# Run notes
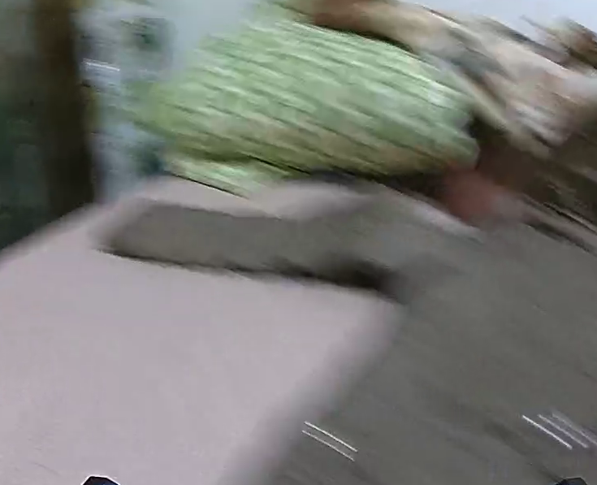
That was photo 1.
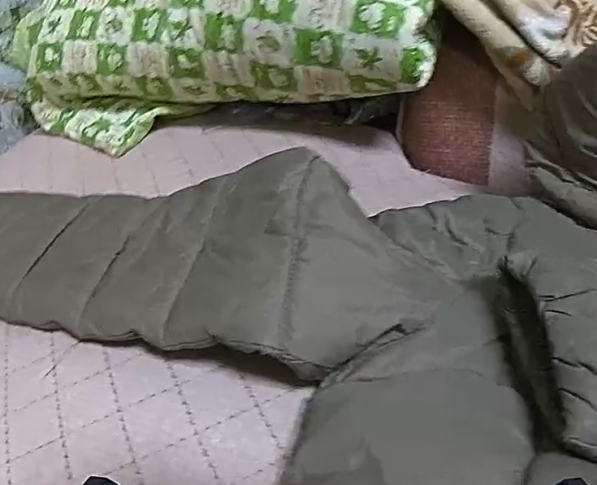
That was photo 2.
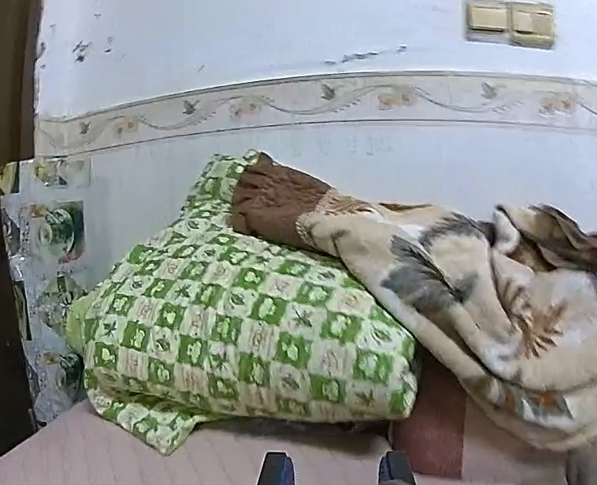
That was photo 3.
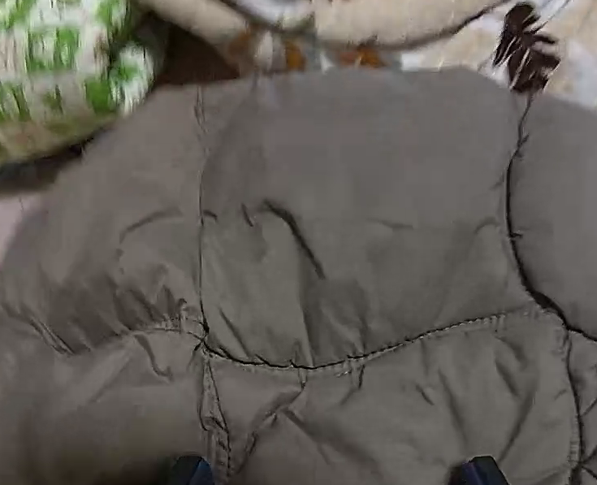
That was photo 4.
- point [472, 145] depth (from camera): 15.2 centimeters
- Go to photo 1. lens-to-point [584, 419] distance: 22.4 centimeters
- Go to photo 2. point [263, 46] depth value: 44.2 centimeters
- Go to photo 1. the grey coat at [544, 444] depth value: 20.9 centimeters
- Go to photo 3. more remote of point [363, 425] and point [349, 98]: Point [349, 98]
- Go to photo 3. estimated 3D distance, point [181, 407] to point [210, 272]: 19.7 centimeters
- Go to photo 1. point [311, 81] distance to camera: 73.5 centimeters
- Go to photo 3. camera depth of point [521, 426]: 53.1 centimeters
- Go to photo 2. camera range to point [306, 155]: 33.7 centimeters
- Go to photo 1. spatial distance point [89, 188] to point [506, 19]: 101.4 centimeters
